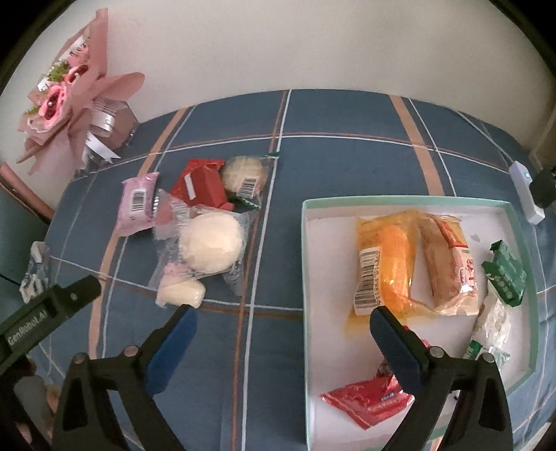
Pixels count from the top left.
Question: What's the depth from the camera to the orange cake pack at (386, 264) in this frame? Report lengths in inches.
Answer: 5.3

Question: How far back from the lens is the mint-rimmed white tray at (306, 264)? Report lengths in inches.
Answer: 7.0

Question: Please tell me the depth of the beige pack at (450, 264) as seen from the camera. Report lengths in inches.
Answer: 5.2

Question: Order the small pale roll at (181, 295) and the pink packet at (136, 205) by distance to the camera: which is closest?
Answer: small pale roll

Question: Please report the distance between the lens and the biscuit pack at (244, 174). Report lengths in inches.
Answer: 8.8

